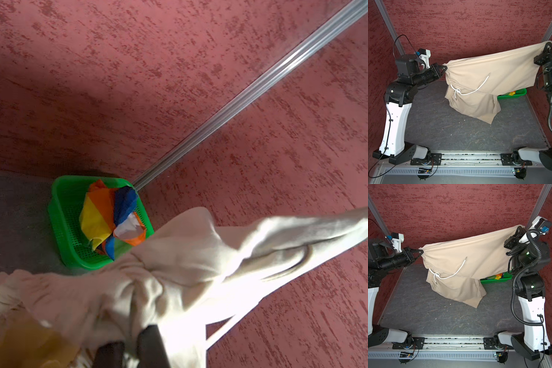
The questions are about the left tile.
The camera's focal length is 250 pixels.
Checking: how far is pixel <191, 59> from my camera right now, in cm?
62.9 cm
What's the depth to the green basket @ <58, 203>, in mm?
618 mm
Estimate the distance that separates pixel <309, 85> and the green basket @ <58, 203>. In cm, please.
78.1 cm
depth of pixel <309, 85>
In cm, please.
81.6 cm
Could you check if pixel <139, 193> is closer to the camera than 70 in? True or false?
true
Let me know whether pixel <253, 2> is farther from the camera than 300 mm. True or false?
true
